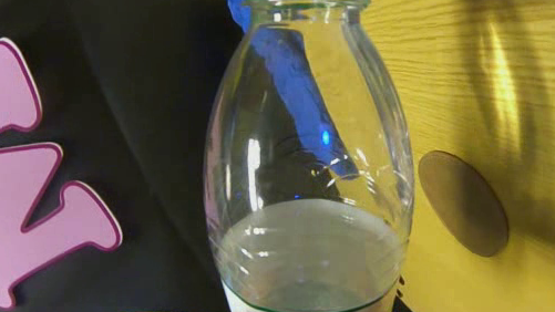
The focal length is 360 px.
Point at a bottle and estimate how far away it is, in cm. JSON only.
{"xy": [309, 182], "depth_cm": 7.7}
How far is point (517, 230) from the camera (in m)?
0.20
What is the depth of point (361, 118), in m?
0.08
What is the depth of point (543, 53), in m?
0.12
